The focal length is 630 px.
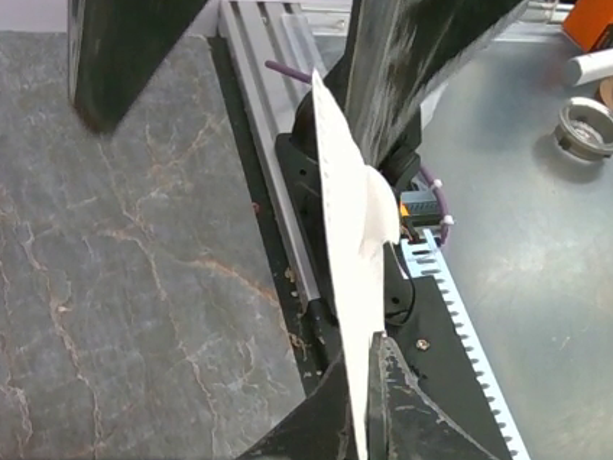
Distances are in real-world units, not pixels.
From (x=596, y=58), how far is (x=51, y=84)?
1.915 ft

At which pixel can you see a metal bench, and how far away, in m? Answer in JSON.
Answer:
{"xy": [593, 330], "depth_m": 0.515}

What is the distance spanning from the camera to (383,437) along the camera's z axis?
85 mm

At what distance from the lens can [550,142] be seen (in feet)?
2.173

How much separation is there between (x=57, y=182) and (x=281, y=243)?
181 millimetres

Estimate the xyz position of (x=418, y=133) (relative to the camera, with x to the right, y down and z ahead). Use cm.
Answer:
(8.0, -6.8, 44.1)

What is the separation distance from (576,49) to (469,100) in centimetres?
21.8

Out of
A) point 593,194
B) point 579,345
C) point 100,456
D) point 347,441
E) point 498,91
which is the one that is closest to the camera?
point 347,441

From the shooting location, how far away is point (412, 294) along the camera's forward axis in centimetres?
49.8

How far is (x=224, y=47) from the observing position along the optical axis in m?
0.665

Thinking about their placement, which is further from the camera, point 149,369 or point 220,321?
point 220,321

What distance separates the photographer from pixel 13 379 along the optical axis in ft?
1.364

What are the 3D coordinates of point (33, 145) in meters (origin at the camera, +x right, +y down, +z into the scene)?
(-0.219, -0.068, 0.538)

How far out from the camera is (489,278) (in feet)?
1.751

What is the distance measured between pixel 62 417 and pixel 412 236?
0.307 meters

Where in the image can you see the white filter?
[350, 213]

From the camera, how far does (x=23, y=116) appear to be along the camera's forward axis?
0.556m

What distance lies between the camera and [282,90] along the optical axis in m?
0.636

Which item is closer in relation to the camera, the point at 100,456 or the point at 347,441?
the point at 347,441
